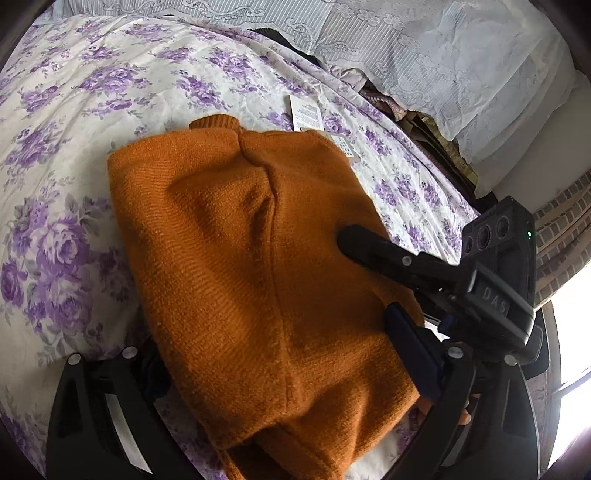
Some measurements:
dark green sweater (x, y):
Not in this picture
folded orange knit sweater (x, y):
251,266
